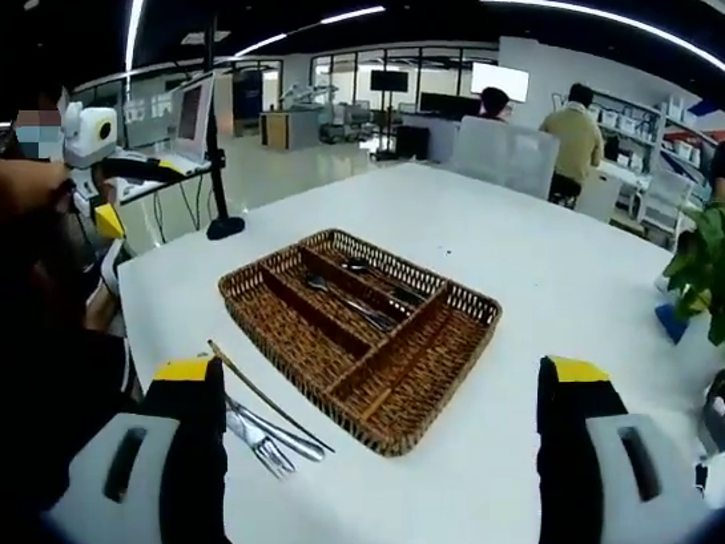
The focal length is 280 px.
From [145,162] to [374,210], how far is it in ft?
1.920

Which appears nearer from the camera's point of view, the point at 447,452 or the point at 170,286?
the point at 447,452

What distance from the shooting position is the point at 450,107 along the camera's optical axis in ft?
12.904

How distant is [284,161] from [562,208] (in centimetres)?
424.1

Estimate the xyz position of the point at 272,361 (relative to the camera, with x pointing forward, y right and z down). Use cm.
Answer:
(33.3, -11.5, 11.5)

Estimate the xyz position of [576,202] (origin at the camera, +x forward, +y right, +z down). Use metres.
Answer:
(2.132, 2.123, -0.630)

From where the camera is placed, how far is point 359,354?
1.102ft

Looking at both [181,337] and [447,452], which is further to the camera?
[181,337]

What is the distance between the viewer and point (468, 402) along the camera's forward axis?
0.290m

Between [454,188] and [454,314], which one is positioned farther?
[454,188]

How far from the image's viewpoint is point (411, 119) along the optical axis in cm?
415.7

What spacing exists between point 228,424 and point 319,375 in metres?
0.129

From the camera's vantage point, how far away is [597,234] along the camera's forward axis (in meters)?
0.690

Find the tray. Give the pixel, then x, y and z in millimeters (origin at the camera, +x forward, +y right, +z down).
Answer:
[285, 325], at (394, -112, 79)

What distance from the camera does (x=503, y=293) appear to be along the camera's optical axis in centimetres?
46.0

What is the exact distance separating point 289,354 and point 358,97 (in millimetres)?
6367

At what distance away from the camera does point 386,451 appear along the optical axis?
23.7 centimetres

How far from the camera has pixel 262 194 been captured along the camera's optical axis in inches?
119.00
